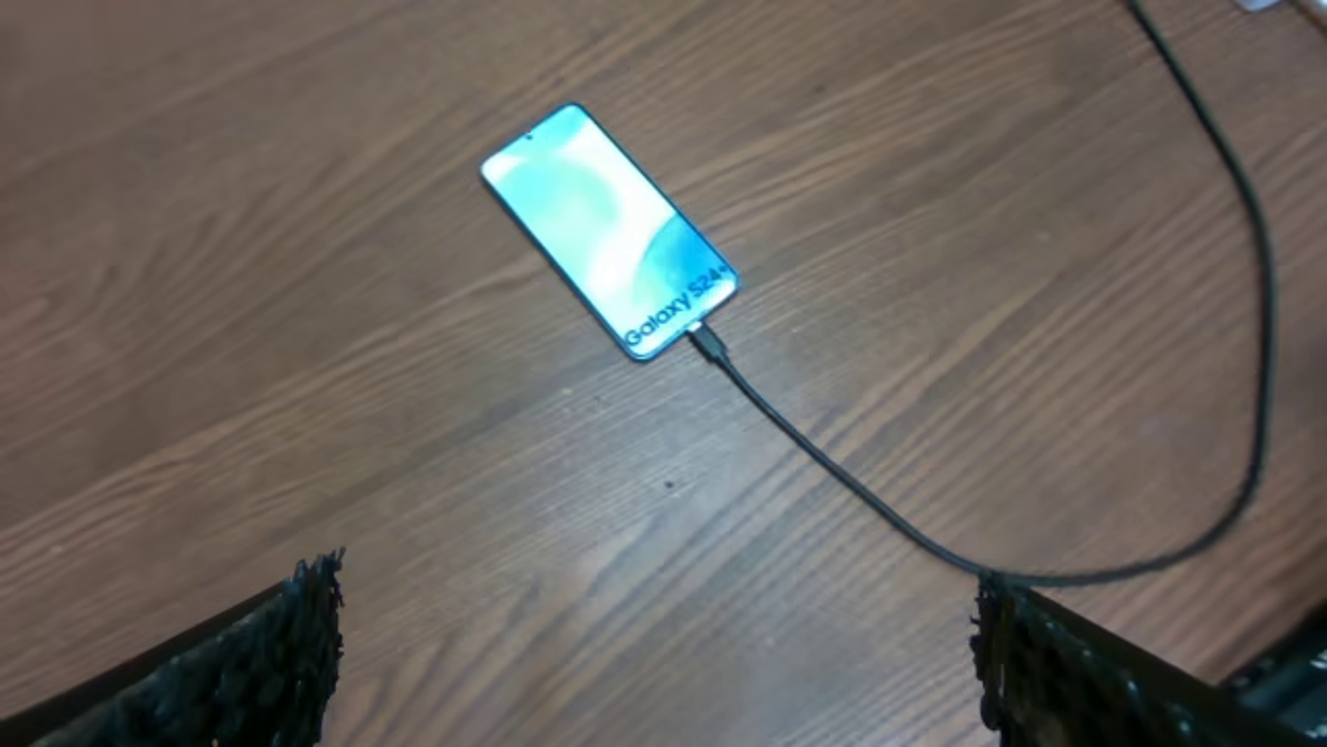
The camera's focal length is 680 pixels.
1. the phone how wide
about 7.3 cm
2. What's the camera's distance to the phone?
about 37.4 cm
